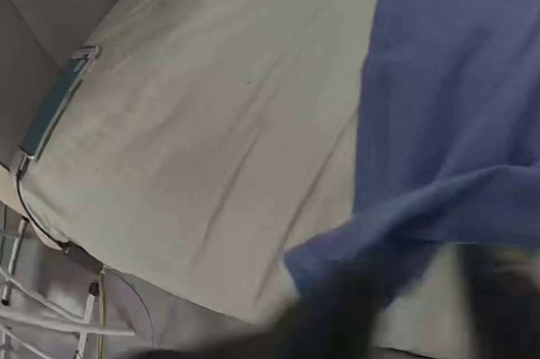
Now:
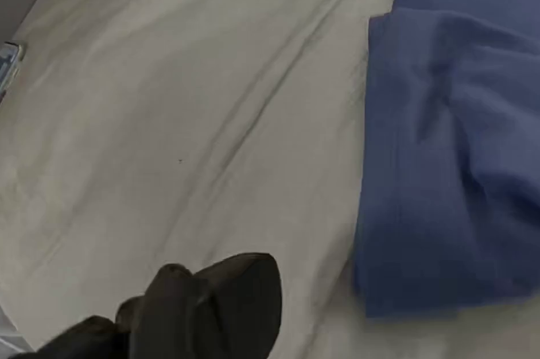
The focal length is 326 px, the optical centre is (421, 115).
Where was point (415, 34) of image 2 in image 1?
[394, 7]
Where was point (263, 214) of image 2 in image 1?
[302, 103]
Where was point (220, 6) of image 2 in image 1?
[265, 6]
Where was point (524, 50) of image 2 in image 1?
[466, 8]
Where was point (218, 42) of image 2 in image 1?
[267, 25]
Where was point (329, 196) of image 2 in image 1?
[343, 89]
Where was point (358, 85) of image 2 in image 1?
[359, 35]
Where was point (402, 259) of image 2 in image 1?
[387, 114]
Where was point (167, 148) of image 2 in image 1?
[236, 82]
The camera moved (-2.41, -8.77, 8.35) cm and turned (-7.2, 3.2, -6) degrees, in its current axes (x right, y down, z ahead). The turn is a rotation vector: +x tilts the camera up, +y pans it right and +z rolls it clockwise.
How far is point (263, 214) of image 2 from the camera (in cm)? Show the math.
Same point in image 1: (302, 103)
Lens distortion: too large to triangulate
Depth by eye ≈ 12.8 cm
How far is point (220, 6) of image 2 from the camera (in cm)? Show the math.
Same point in image 1: (265, 6)
Lens distortion: too large to triangulate
Depth by eye ≈ 18.4 cm
